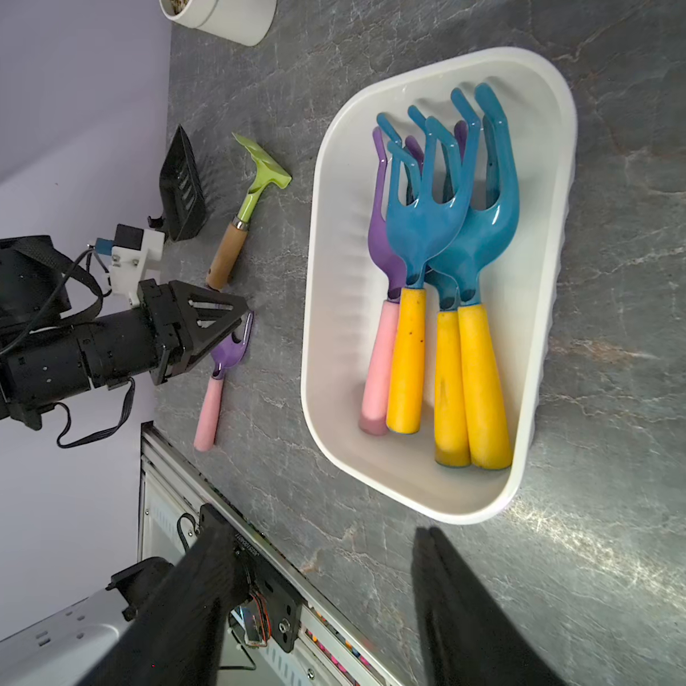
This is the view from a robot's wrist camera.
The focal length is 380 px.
Do you need to move left to be aligned with the white storage box located at (461, 496)? No
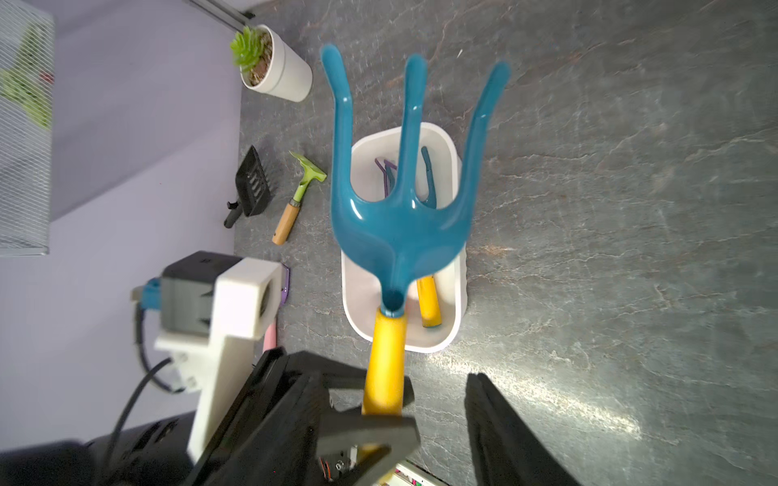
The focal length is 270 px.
Do you need to move left to be aligned with the handle located at (293, 208)? Yes
